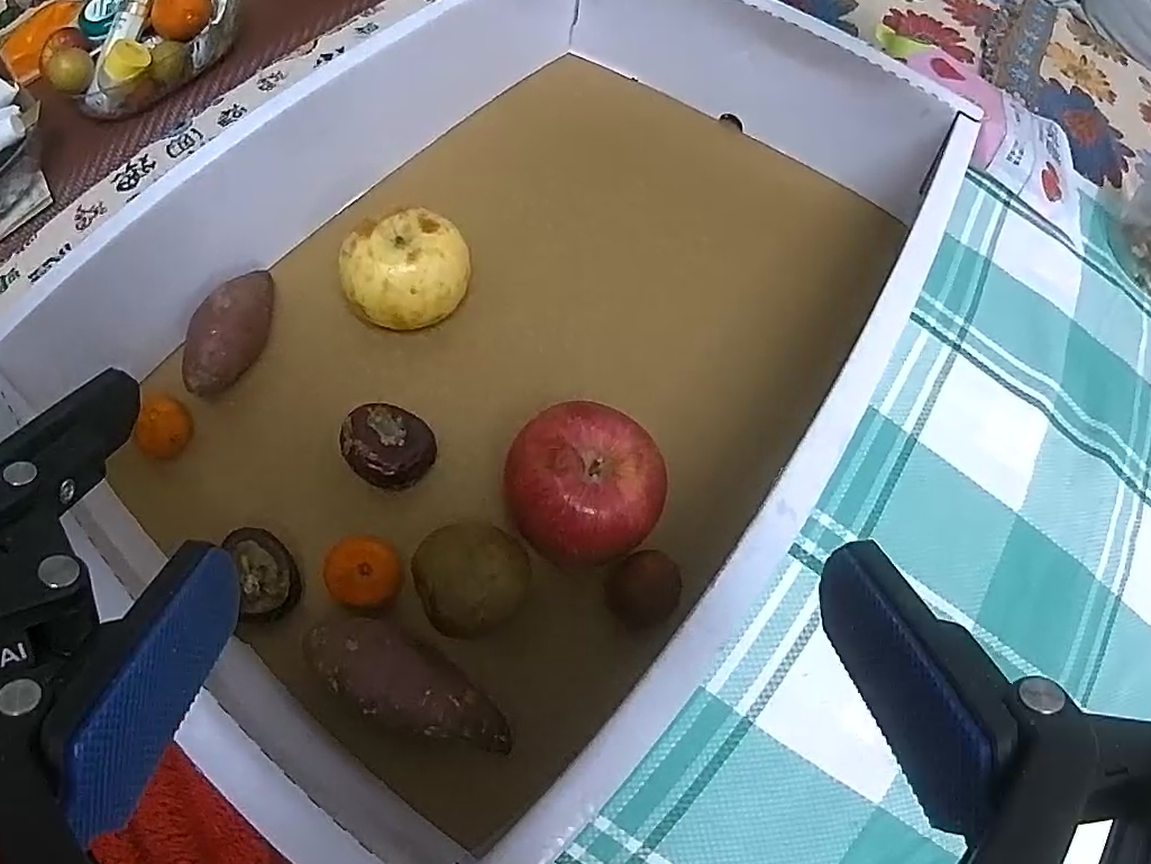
Which side should I shove the small orange fruit at (x=361, y=570) from, left or right, so it slides out of the frame across the closer side edge?
Answer: right
To push the small orange fruit at (x=361, y=570) off the nearer of the photo's left and right edges, which side of it do I poke, right or left?
Answer: right
